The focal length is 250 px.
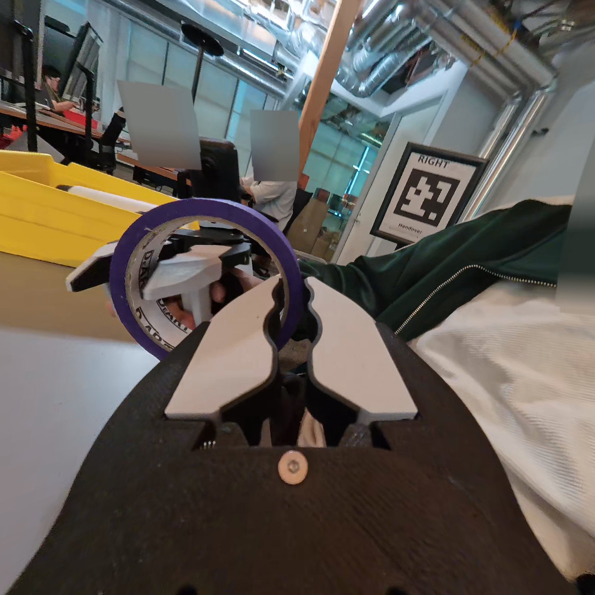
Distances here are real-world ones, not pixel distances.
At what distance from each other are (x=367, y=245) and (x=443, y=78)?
6.378 ft

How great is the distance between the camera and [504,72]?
218.0 centimetres

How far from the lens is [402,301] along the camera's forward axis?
359 mm

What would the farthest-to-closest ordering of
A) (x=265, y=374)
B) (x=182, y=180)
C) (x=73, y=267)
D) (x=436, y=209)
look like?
(x=182, y=180) > (x=436, y=209) > (x=73, y=267) > (x=265, y=374)

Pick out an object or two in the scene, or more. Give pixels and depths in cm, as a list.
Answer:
- grey table [48, 386]: 19.2 cm
- framed marker sign [428, 193]: 82.2 cm
- purple tape roll [206, 209]: 11.4 cm
- green sleeve [451, 264]: 32.8 cm

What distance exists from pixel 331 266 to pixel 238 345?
0.358 meters

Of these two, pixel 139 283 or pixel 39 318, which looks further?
pixel 39 318

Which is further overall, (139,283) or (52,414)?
(52,414)

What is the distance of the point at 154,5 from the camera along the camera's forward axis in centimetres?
414.1

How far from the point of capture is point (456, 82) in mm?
2494

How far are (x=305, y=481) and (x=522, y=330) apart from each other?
10.70 inches

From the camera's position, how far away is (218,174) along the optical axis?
22.7 cm

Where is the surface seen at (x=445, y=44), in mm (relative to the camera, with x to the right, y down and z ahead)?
(1238, -2114, 2083)

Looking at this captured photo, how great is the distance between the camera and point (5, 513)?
0.128 metres

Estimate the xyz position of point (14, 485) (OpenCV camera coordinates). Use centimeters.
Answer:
(-15.7, 10.4, 13.9)

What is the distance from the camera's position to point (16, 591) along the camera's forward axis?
1.55 inches

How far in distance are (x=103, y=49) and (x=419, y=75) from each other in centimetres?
589.0

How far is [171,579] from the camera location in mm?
38
